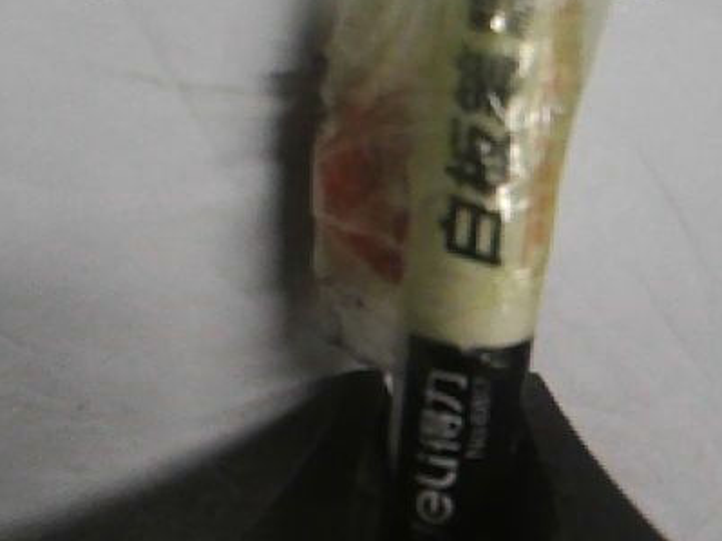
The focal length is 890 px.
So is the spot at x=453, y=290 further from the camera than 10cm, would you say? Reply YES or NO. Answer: NO
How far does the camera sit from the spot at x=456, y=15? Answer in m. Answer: About 0.077m from the camera.
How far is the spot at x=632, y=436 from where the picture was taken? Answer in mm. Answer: It's 139mm away.
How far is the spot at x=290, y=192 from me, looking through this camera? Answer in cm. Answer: Somewhere near 10.1cm.
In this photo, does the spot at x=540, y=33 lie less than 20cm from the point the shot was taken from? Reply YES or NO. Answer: YES
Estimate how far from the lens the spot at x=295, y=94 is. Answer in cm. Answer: Estimated at 9.5cm.
